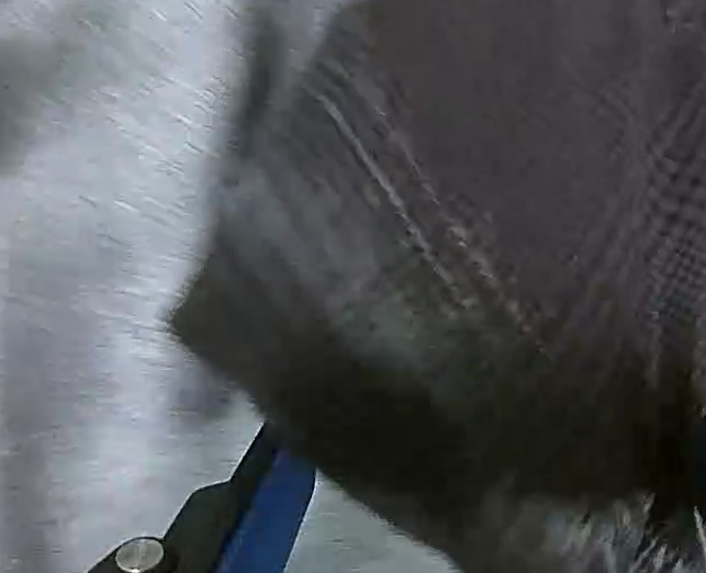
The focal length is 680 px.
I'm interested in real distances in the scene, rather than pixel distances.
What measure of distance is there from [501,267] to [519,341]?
0.013 metres

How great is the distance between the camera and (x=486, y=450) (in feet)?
0.363

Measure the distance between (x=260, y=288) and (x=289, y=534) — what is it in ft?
0.130

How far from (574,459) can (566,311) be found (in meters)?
0.027

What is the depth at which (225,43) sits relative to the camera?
0.151m

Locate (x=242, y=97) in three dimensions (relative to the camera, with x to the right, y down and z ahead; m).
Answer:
(-0.027, -0.043, 0.152)

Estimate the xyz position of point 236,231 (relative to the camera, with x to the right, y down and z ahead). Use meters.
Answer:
(-0.019, -0.009, 0.109)

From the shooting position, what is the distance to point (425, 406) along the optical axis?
4.31 inches

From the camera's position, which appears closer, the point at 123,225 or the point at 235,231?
the point at 235,231

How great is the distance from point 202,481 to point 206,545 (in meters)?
0.058

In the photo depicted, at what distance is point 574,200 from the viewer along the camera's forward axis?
12.4 cm

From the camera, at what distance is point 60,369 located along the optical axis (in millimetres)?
129

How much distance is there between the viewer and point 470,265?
0.371 ft

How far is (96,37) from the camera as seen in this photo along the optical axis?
5.41 inches

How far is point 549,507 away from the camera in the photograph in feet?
0.366

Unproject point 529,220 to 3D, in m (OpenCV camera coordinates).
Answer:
(0.032, -0.012, 0.119)

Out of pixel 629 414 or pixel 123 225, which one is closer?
pixel 629 414

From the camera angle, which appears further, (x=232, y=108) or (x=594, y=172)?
(x=232, y=108)

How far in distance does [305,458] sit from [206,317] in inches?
1.13

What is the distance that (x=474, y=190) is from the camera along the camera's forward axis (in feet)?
0.382

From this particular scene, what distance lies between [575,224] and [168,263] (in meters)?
0.084
